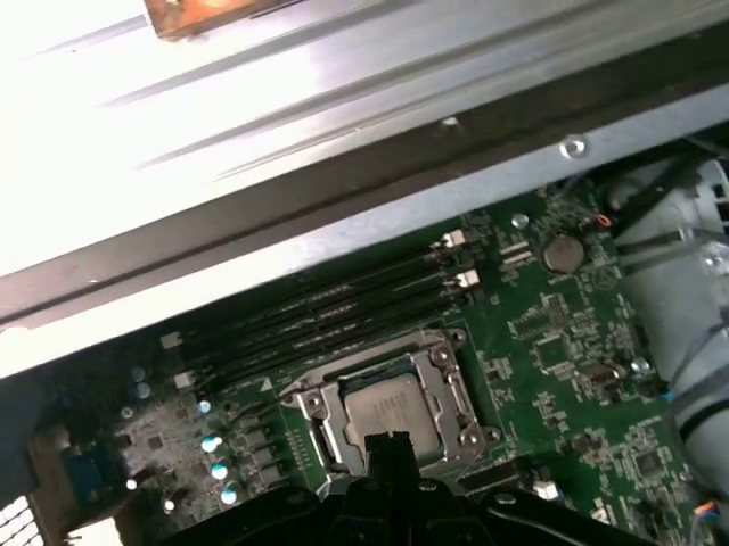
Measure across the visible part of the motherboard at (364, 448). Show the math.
Actual size ≈ 28.1 cm
Edges: (139, 524), (649, 354)
Size in pixels = √((649 - 139)² + (524 - 354)²) = 538 px
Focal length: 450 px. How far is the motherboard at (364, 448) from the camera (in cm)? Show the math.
Distance = focal length × actual size / size in pixels = 450 × 28.1 / 538 = 23.5 cm
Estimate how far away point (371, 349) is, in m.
0.235
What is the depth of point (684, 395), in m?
0.210
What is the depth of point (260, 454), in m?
0.231
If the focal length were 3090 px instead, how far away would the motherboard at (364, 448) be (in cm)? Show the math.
Distance = focal length × actual size / size in pixels = 3090 × 28.1 / 538 = 161.4 cm
